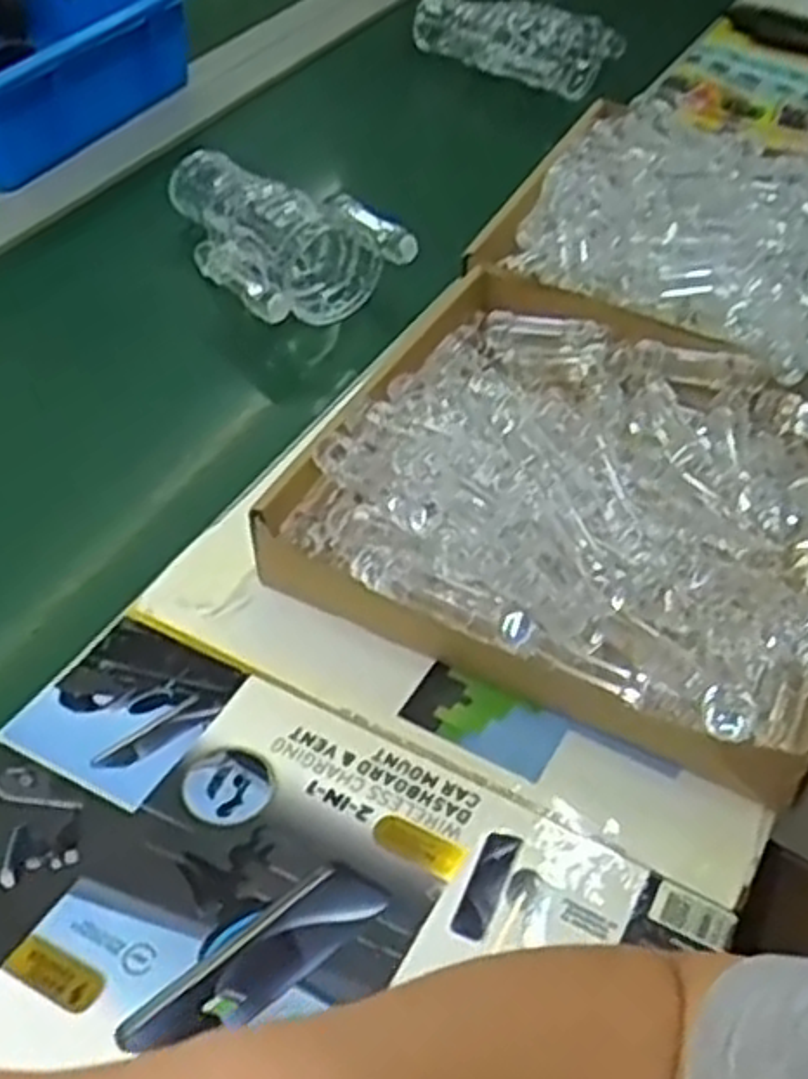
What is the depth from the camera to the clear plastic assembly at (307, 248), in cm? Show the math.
Opposite edges: (169, 178), (412, 261)
True size parallel to the image plane: about 18.9 cm
Size in pixels = sqrt((412 - 169)^2 + (261 - 178)^2) = 257 px
Focal length: about 1090 px
Depth = focal length * true size / size in pixels = 1090 * 18.9 / 257 = 80.2 cm
